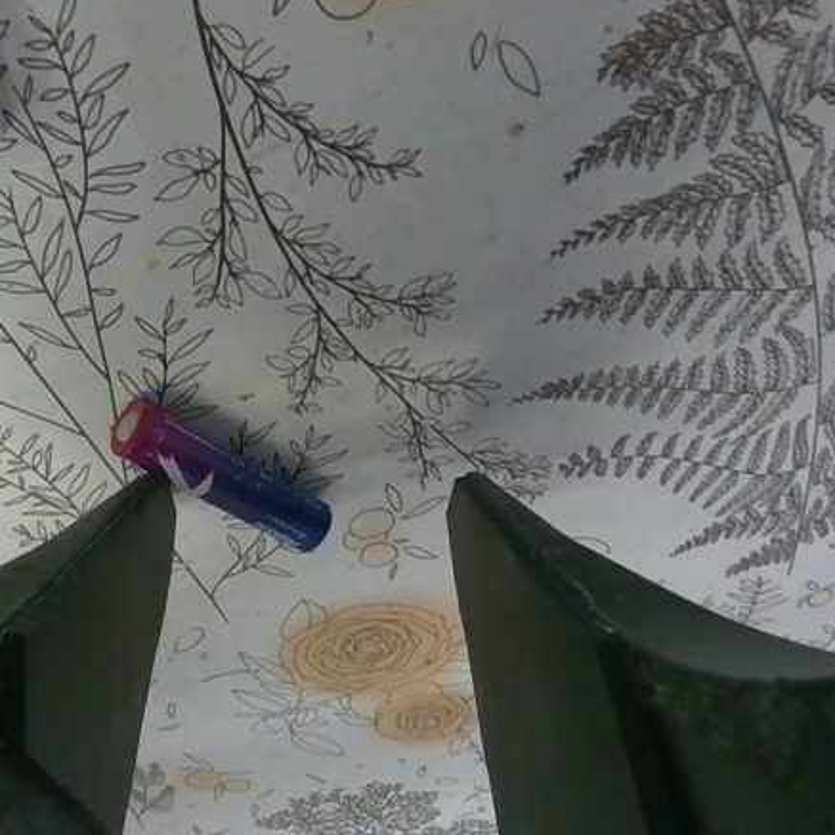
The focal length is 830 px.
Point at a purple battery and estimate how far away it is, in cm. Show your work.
Position in the image: (218, 476)
Endpoints: (117, 419), (325, 536)
Size in the image = sqrt((325 - 117)^2 + (536 - 419)^2) = 239 px
Physical size ≈ 4.5 cm
Depth = focal length * physical size / size in the image = 830 * 4.5 / 239 = 15.6 cm
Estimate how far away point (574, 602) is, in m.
0.09
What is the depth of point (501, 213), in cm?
12.1
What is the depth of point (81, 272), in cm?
12.0
